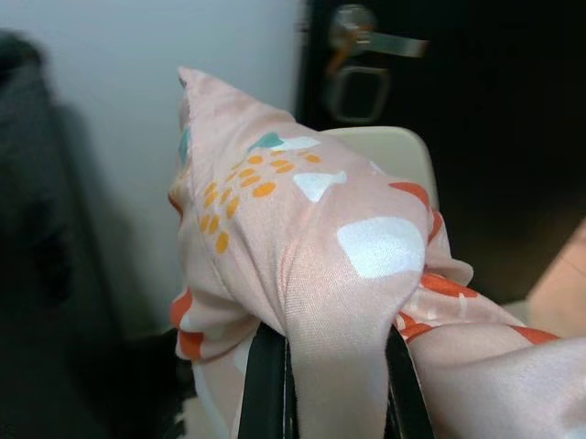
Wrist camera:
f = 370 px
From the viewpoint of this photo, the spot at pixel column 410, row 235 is 3.1 inches away.
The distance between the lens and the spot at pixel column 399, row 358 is 2.7 inches.
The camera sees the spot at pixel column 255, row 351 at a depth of 2.8 inches.
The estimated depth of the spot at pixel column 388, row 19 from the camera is 20.2 inches.
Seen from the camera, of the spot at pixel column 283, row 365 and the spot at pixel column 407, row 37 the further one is the spot at pixel column 407, row 37.
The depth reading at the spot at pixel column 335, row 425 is 2.5 inches.
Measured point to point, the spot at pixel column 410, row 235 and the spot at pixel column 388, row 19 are 20.7 inches apart.
